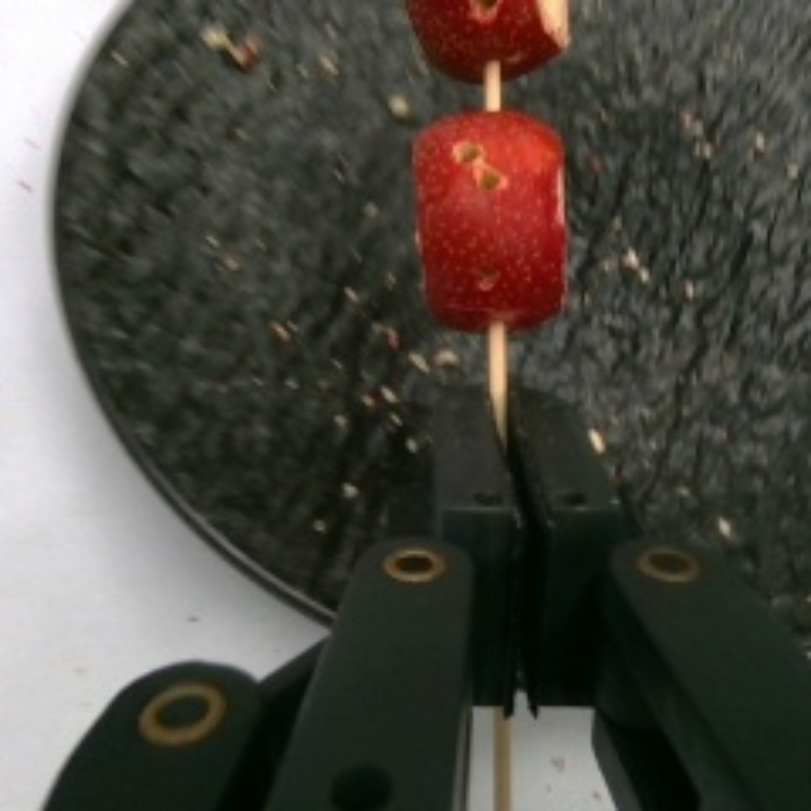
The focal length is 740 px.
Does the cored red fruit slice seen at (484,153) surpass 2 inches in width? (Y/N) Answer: N
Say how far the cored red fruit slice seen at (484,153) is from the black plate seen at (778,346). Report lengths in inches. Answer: 4.1
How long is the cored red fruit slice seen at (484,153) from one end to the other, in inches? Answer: 1.0
